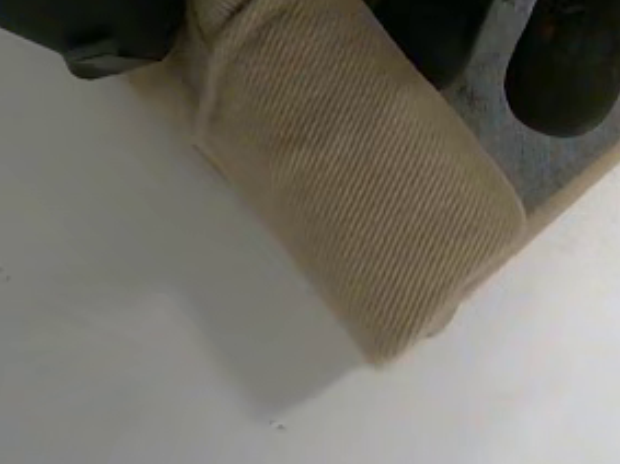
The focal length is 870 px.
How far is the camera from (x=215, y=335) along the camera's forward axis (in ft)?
0.47

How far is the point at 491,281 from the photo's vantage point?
0.17 metres

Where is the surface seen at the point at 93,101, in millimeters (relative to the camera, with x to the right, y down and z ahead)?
(-36, -22, 141)

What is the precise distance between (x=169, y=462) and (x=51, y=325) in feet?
0.09

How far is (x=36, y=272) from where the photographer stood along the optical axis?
0.13 m

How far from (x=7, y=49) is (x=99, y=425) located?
2.38 inches

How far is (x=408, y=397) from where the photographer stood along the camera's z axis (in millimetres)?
156

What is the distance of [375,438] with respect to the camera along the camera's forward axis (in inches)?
5.94

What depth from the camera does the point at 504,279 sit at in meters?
0.17

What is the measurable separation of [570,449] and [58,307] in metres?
0.10

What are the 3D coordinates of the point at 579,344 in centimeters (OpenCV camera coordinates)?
(5.4, 2.2, 17.8)

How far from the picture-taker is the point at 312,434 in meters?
0.15

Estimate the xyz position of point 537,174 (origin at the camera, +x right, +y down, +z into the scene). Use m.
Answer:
(0.048, -0.012, 0.182)

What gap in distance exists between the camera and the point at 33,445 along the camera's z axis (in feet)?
0.41

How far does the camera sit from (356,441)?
5.87 inches
